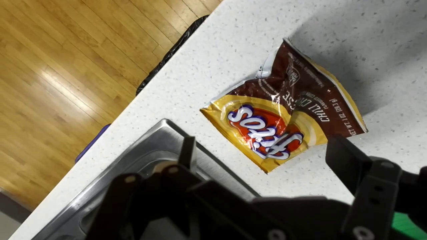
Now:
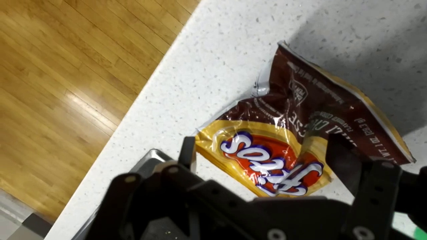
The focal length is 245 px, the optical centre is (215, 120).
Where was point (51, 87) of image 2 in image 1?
[31, 61]
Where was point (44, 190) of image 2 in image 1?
[14, 169]
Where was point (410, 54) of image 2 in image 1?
[371, 55]
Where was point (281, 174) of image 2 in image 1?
[273, 139]
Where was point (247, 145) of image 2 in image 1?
[249, 115]
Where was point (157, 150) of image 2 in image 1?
[168, 120]
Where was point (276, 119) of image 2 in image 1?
[273, 96]
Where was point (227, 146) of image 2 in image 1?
[233, 115]
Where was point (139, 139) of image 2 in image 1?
[153, 109]
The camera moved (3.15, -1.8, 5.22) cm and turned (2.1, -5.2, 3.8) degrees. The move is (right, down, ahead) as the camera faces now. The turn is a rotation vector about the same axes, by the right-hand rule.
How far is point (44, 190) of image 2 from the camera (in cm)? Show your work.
Match in image 1: (14, 169)
Lens distortion: small
Without the rotation = (14, 169) rotated by (-2.1, 5.2, -3.8) degrees = (51, 187)
Disparity in x = 51 - 44 = 7 px, too small to triangulate
Depth by eye ≈ 219.7 cm
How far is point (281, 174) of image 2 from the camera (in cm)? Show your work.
Match in image 1: (273, 139)
Lens distortion: small
Without the rotation = (273, 139) rotated by (-2.1, 5.2, -3.8) degrees = (299, 144)
Disparity in y = 144 - 174 = -30 px
Pixels from centre = 144 - 120 = 24 px
Depth = (focal length × move down - pixels from centre × move ahead) / disparity = (245 × (-1.8) - 24 × 5.22) / (-30) = (-441 - 125.28) / (-30) = -566.28 / (-30) = 18.9 cm
